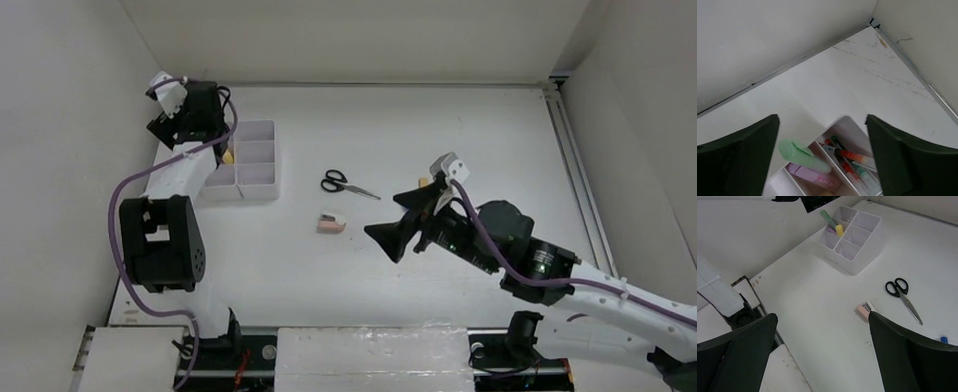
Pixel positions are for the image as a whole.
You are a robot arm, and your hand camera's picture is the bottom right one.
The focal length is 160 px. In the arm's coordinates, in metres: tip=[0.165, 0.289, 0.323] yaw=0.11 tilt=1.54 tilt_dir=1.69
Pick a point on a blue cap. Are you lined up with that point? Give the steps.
Blue cap: pixel (944, 339)
Going straight down, the gripper lands at: (860, 379)
Gap right in the picture ≈ 0.198 m
Gap up in the picture ≈ 0.065 m
Picture right, in the arm's axes = (cos(yaw), sin(yaw)) = (cos(0.11), sin(0.11)) = (0.994, 0.110)
Picture up, in the arm's axes = (-sin(yaw), cos(yaw)) = (-0.110, 0.994)
Move = gap right * picture right + gap up * picture up = 0.198 * (0.994, 0.110) + 0.065 * (-0.110, 0.994) = (0.190, 0.086) m
New position = tip + move = (0.165, 0.289) + (0.190, 0.086) = (0.355, 0.375) m
Length of the move = sqrt(0.190^2 + 0.086^2) = 0.209 m
Lined up (within 0.02 m)? 0.209 >= 0.02, so no
